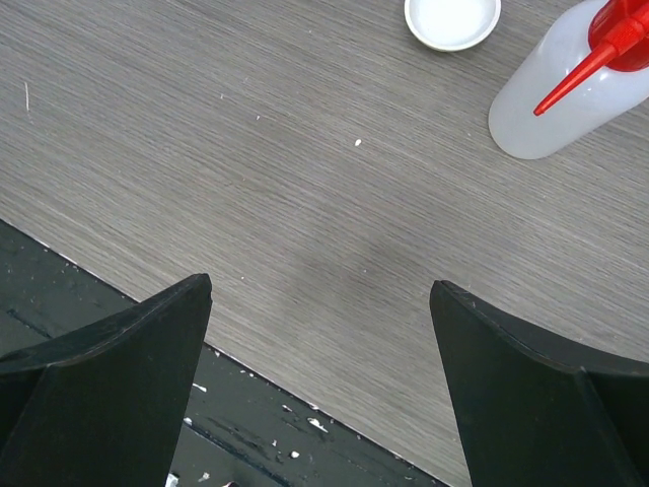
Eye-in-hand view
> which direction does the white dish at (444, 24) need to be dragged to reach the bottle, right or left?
right
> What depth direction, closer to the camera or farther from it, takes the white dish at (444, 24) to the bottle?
closer
